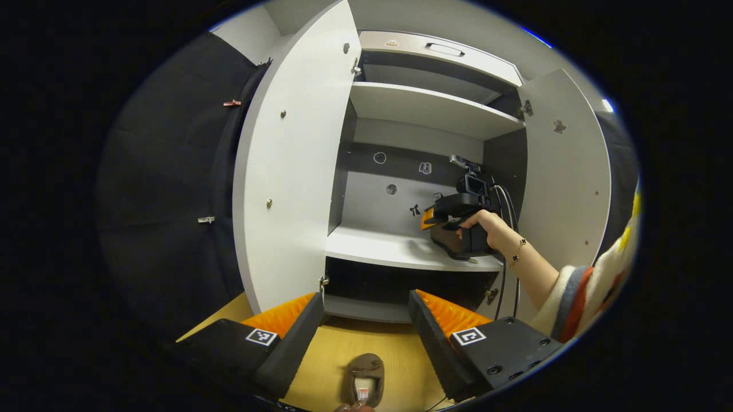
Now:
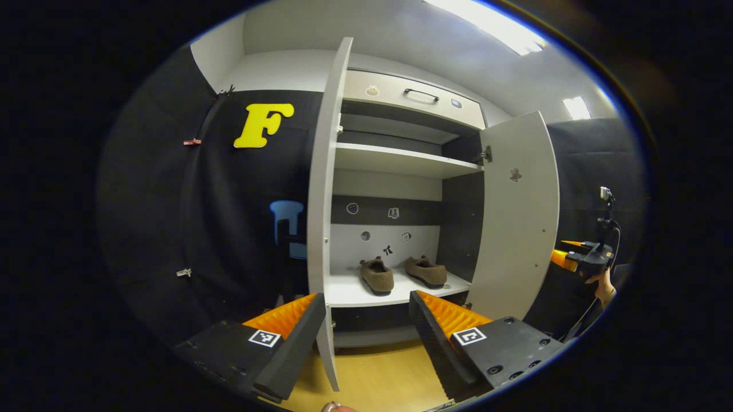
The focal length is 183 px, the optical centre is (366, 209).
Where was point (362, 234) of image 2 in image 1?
[388, 187]
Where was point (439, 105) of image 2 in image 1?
[466, 58]
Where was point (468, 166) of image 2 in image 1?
[506, 118]
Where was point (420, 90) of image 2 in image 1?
[443, 45]
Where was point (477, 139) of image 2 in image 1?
[516, 95]
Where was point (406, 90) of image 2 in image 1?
[429, 44]
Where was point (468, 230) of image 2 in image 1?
[507, 194]
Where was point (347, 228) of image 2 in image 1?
[372, 178]
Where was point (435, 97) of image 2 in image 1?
[461, 51]
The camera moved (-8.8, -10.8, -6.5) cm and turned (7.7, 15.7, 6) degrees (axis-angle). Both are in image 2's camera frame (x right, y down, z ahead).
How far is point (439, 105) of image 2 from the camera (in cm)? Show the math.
Match in image 1: (466, 58)
Lens distortion: too large to triangulate
Depth by eye: about 48.4 cm
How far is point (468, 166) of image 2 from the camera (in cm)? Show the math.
Match in image 1: (506, 118)
Lens distortion: too large to triangulate
Depth by eye: about 52.0 cm
